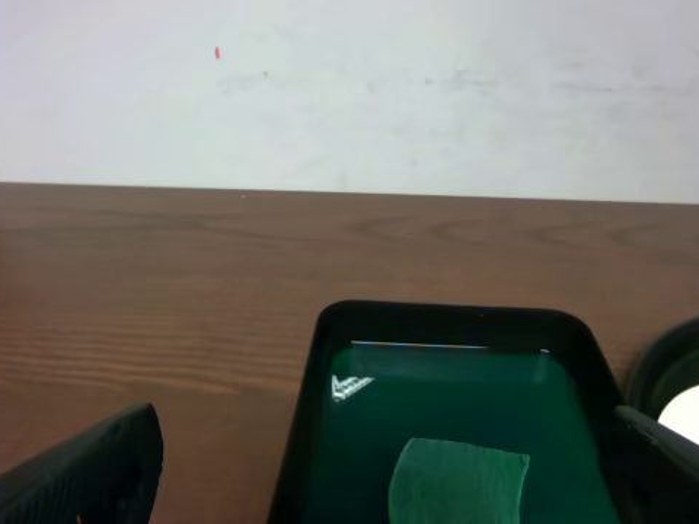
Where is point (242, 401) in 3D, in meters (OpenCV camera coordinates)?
(-0.070, 0.093, 0.320)

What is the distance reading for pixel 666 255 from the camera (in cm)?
46.9

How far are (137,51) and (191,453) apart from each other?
1.472 feet

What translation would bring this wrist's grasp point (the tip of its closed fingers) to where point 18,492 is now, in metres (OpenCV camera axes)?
(-0.048, -0.004, -0.032)

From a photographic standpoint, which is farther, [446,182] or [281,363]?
[446,182]

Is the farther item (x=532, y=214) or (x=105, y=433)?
(x=532, y=214)

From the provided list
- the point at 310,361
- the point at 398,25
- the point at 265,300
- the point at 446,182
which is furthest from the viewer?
the point at 446,182

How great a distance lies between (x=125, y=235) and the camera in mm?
520

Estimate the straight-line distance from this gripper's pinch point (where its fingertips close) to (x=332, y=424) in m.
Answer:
0.214

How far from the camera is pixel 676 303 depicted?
0.398m

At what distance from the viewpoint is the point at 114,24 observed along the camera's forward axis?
20.61 inches

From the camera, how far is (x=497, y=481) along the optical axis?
231mm

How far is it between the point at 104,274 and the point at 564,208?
51.2cm

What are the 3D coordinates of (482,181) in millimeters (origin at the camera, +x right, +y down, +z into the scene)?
(167, -101, 580)

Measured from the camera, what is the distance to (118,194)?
23.95 inches

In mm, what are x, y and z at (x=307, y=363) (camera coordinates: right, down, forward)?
(-25, 62, 293)

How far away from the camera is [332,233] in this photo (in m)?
0.518

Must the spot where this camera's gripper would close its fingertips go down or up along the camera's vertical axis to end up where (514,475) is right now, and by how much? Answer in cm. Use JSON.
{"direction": "down", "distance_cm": 7.4}

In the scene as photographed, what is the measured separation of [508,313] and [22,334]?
370 millimetres

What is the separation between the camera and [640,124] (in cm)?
52.9

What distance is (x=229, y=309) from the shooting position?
1.331 feet

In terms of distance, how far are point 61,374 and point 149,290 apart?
10.5cm

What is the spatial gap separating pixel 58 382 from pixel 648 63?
630mm

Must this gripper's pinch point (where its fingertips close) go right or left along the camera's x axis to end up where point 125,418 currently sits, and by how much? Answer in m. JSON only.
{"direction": "left", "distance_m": 0.045}

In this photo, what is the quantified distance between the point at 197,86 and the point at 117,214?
17.3 cm

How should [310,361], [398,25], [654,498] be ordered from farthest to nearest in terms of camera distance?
[398,25]
[310,361]
[654,498]
